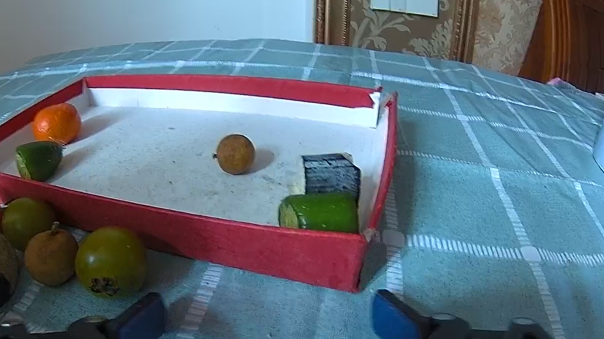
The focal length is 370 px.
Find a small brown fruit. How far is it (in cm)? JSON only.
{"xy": [235, 155], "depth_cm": 23.8}
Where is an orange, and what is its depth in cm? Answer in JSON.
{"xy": [58, 124], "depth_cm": 27.5}
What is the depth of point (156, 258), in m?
0.19
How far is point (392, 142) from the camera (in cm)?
21.4
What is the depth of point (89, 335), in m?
0.08
